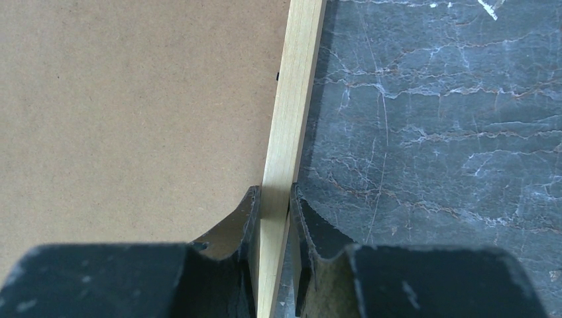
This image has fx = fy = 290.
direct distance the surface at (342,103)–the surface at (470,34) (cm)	7
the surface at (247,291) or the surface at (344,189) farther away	surface at (344,189)
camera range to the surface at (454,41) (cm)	13
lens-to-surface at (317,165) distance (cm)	15
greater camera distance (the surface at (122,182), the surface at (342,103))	surface at (122,182)
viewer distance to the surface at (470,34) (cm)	13
